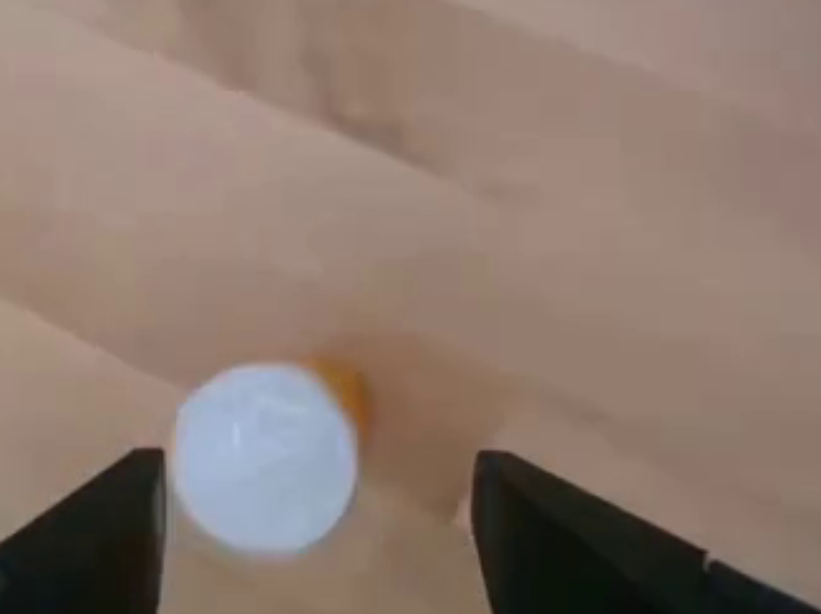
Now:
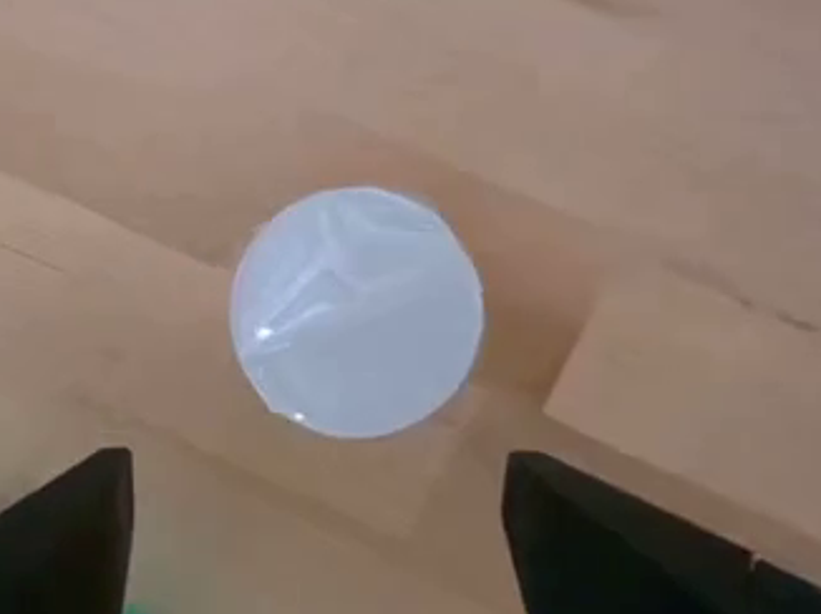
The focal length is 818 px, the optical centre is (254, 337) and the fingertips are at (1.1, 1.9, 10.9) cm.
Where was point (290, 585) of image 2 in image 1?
out of view
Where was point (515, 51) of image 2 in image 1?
[427, 228]
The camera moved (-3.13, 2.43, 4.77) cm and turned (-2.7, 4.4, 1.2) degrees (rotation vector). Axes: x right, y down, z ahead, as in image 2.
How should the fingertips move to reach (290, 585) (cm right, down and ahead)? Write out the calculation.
Same point in image 1: out of view, so can't triangulate
Estimated depth ≈ 22.3 cm
Right of the camera = (x - centre x) · depth / focal length = (290 - 254) · 22.3 / 818 = 1.0 cm
Down from the camera = (y - centre y) · depth / focal length = (585 - 337) · 22.3 / 818 = 6.8 cm
Offset = (right, down, depth) - fingertips = (1.0, 6.8, 22.3) - (1.1, 1.9, 10.9) = (-0.1, 4.9, 11.4) cm
Would closing now pinch that exact spot? no
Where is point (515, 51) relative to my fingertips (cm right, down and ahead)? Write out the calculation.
Same point in image 1: (427, 228)
Lens distortion: small
Without the rotation = (427, 228) rotated by (2.7, -4.4, -1.2) degrees = (361, 187)
Parallax in x = 361 - 515 = -154 px
Pixels from centre = 361 - 254 = 107 px
Depth = (focal length · move right - pixels from centre · move ahead) / parallax = (818 · (-3.13) - 107 · 4.77) / (-154) = (-2560.34 - 510.39) / (-154) = -3070.73 / (-154) = 19.9 cm
Right of the camera = (x - centre x) · depth / focal length = (515 - 254) · 19.9 / 818 = 6.3 cm
Down from the camera = (y - centre y) · depth / focal length = (51 - 337) · 19.9 / 818 = -7.0 cm
Offset = (right, down, depth) - fingertips = (6.3, -7.0, 19.9) - (1.1, 1.9, 10.9) = (5.2, -8.9, 9.0) cm
Would closing now pinch that exact spot? no
